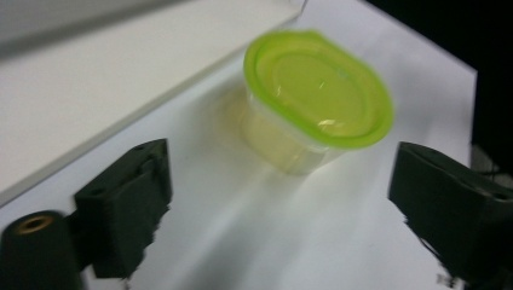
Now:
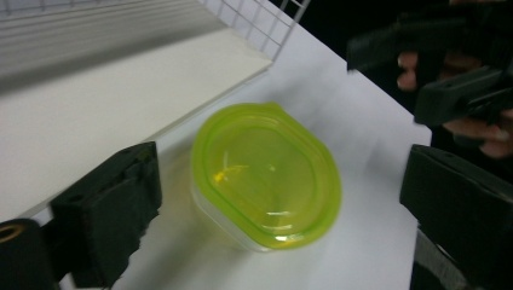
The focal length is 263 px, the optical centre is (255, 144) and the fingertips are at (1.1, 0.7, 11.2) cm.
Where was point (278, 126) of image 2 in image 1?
[320, 51]
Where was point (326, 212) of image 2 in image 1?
[380, 120]
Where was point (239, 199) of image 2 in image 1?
[296, 109]
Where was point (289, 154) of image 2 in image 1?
[334, 75]
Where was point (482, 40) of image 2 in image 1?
out of view
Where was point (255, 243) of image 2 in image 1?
[318, 142]
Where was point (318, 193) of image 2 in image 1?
[368, 107]
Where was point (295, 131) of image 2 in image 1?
[337, 54]
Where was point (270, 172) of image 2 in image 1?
[319, 90]
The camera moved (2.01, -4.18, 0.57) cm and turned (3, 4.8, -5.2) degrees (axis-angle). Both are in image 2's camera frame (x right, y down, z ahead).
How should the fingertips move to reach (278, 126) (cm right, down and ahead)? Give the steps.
Same point in image 1: (320, 51)
Lens distortion: small
Without the rotation = (320, 51) rotated by (-3, -4.8, 5.2) degrees = (303, 73)
Parallax in y = 73 - 126 = -53 px
Pixels from centre = 73 - 144 = -71 px
Depth = (focal length · move down - pixels from centre · move ahead) / parallax = (263 · (-4.18) - (-71) · 0.57) / (-53) = (-1099.34 - (-40.47)) / (-53) = -1058.87 / (-53) = 20.0 cm
Right of the camera = (x - centre x) · depth / focal length = (278 - 255) · 20.0 / 263 = 1.7 cm
Down from the camera = (y - centre y) · depth / focal length = (126 - 144) · 20.0 / 263 = -1.4 cm
From the fingertips = (right, down, depth) - fingertips = (1.7, -1.4, 20.0) - (1.1, 0.7, 11.2) = (0.6, -2.1, 8.8) cm
Between the fingers? no
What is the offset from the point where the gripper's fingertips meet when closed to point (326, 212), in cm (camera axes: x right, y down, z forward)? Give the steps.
Same point in image 1: (380, 120)
Lens distortion: small
Without the rotation = (380, 120) rotated by (-3, -4.8, 5.2) degrees = (355, 144)
Parallax in y = 144 - 212 = -68 px
Pixels from centre = 144 - 144 = 0 px
Depth = (focal length · move down - pixels from centre · move ahead) / parallax = (263 · (-4.18) - 0 · 0.57) / (-68) = (-1099.34 - 0) / (-68) = -1099.34 / (-68) = 16.2 cm
Right of the camera = (x - centre x) · depth / focal length = (326 - 255) · 16.2 / 263 = 4.4 cm
Down from the camera = (y - centre y) · depth / focal length = (212 - 144) · 16.2 / 263 = 4.2 cm
From the fingertips = (right, down, depth) - fingertips = (4.4, 4.2, 16.2) - (1.1, 0.7, 11.2) = (3.3, 3.5, 5.0) cm
Between the fingers? no
